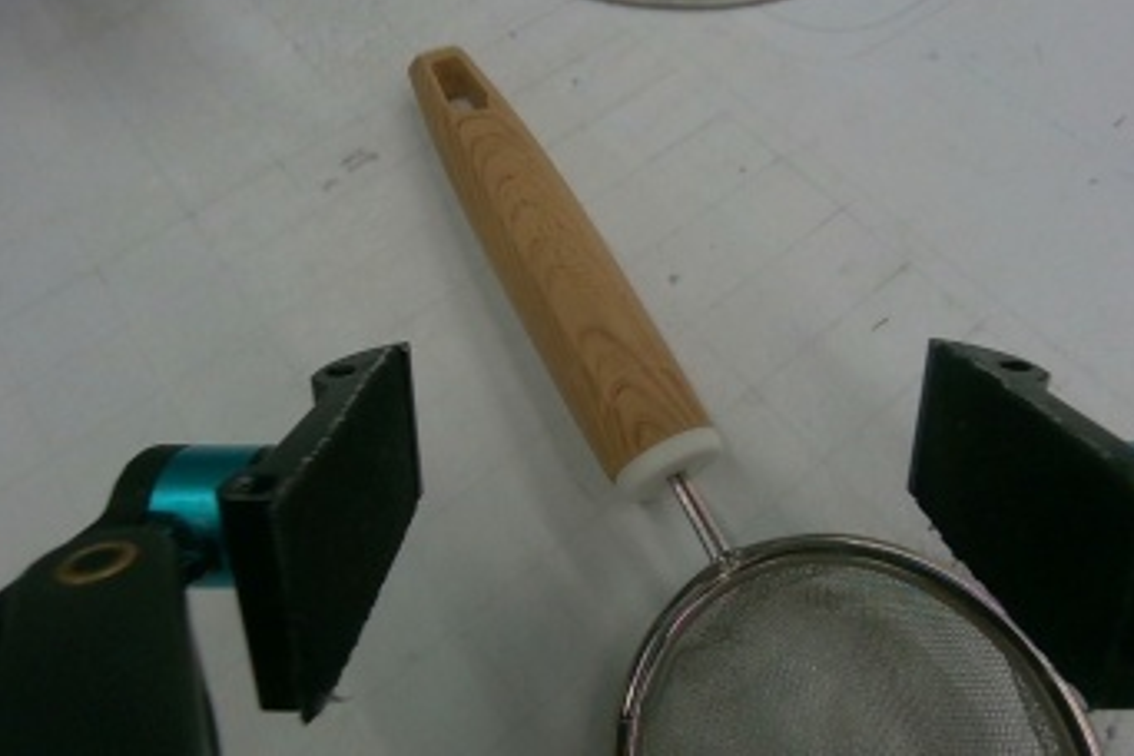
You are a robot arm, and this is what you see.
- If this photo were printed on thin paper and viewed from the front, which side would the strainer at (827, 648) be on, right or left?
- right
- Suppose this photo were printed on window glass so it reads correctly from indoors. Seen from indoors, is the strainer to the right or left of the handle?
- right
